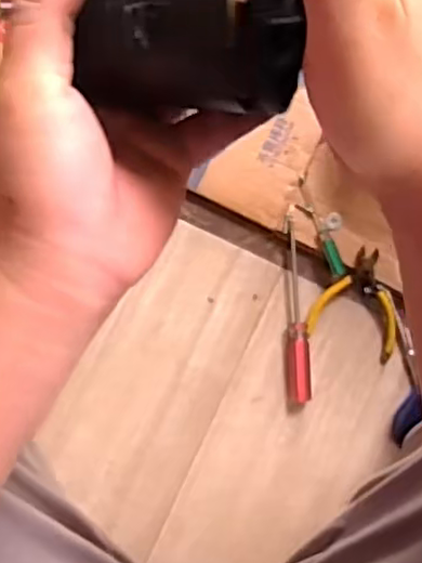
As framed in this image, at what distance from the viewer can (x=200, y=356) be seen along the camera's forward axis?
776 millimetres

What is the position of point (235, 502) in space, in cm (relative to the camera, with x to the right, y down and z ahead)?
(2.6, 23.5, 76.7)

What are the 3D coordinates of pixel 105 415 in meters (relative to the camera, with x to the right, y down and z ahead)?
(-0.116, 0.145, 0.779)

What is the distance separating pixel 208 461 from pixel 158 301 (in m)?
0.181

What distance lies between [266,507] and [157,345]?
0.680 ft

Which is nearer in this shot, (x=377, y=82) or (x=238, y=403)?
(x=377, y=82)

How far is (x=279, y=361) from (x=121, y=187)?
0.541 m

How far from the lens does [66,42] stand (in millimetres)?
231

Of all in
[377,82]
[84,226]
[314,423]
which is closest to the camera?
[377,82]

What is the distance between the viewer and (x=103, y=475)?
0.769 metres

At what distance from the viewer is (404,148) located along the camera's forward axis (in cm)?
21.6

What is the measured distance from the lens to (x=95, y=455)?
0.772 m

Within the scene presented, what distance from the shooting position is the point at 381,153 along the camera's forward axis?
221 millimetres

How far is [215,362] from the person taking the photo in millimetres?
774

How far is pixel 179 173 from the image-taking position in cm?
28.4

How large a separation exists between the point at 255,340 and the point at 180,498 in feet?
0.609

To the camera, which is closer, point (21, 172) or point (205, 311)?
point (21, 172)

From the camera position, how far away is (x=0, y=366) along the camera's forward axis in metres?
0.250

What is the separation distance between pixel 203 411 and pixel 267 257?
183mm

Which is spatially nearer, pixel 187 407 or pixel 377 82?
pixel 377 82

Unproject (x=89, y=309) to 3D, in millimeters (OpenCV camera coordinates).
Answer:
(-45, 10, 256)

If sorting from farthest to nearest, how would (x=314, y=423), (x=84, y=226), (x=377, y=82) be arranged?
(x=314, y=423) → (x=84, y=226) → (x=377, y=82)
